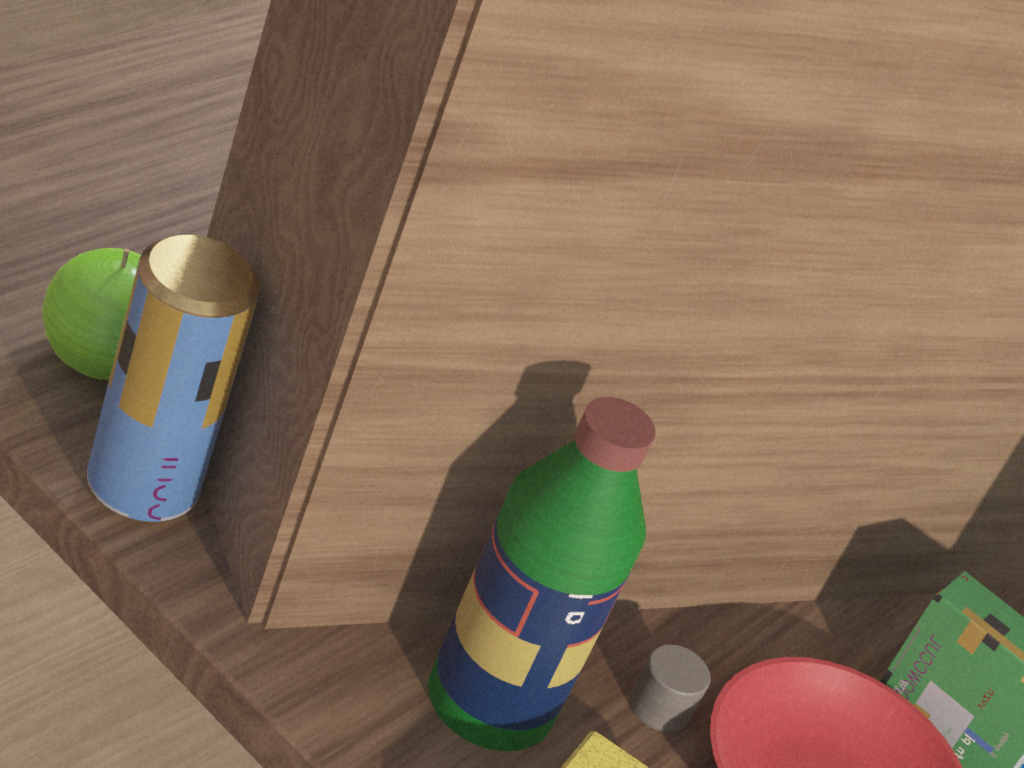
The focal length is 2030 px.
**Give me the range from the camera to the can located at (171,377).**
That's 34.3 in.

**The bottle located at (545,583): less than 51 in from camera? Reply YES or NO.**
YES

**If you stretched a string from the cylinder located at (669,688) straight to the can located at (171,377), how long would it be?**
That's roughly 10.4 in.

